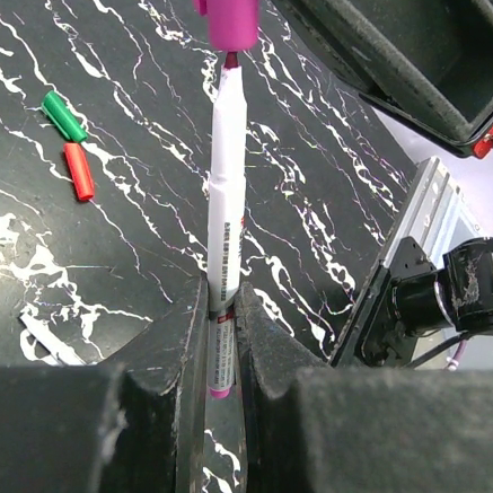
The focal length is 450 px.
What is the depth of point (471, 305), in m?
0.40
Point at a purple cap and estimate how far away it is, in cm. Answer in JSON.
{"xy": [226, 2], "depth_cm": 8.9}
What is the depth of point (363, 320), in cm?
46.0
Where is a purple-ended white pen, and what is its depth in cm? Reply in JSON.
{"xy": [223, 200], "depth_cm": 11.6}
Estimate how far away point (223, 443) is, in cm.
32.8
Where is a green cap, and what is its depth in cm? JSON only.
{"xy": [63, 115], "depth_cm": 32.7}
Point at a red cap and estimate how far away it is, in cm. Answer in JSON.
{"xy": [79, 172], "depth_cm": 32.0}
